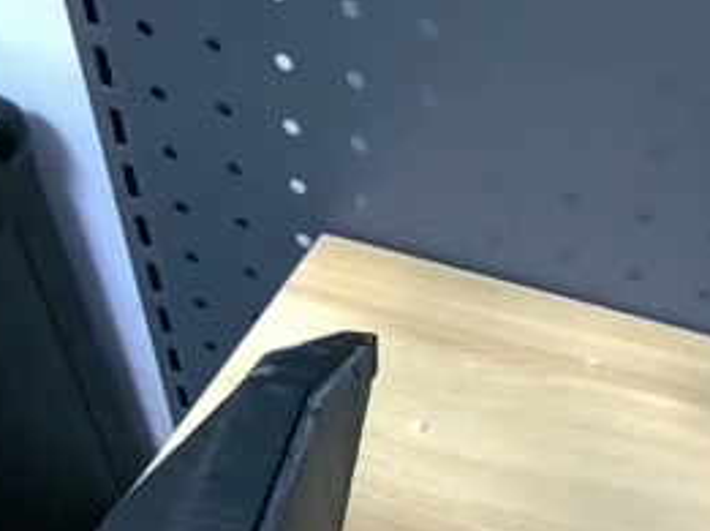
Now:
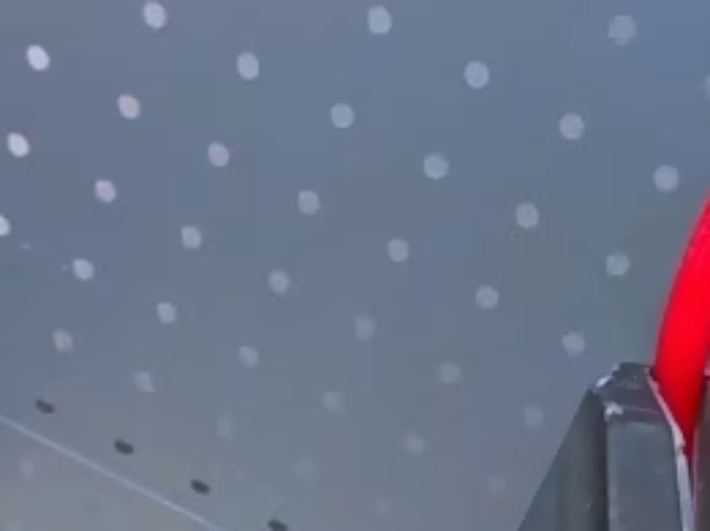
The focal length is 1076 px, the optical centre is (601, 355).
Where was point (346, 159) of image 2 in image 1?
out of view
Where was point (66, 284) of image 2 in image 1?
out of view
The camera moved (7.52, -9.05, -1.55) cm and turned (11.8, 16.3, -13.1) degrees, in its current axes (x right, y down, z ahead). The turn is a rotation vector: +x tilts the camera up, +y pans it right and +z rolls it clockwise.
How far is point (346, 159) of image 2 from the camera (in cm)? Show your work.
In image 1: out of view, so can't triangulate
Depth by eye ≈ 25.0 cm
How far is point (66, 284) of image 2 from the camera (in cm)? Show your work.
In image 1: out of view, so can't triangulate
Depth by eye ≈ 27.8 cm
